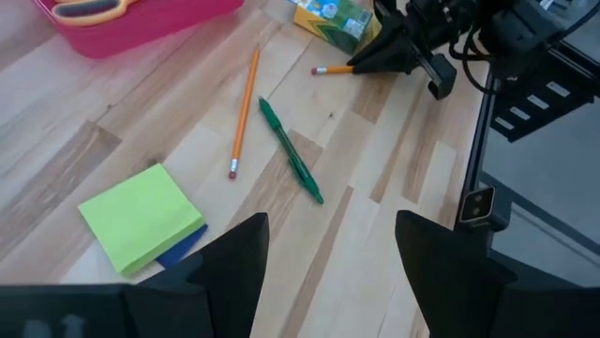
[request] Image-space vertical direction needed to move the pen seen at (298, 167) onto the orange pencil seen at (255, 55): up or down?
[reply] up
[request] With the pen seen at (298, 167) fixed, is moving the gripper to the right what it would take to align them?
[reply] nope
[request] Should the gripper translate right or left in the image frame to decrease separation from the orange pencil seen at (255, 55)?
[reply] left
